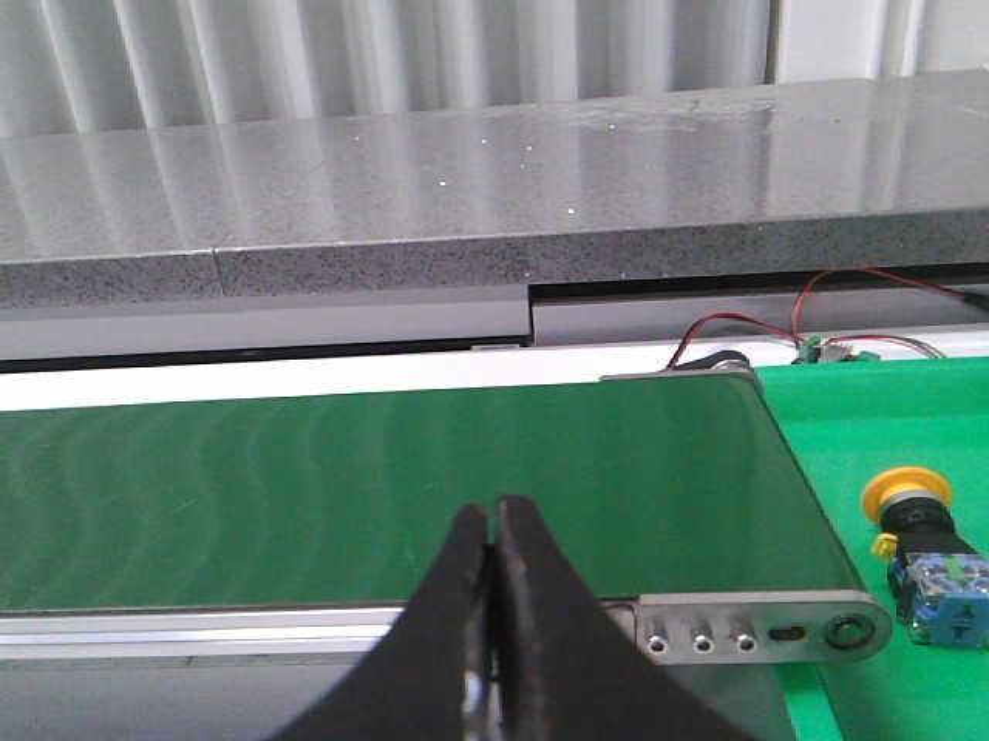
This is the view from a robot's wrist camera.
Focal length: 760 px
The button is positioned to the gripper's right.
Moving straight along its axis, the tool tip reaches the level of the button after 17.0 centimeters.
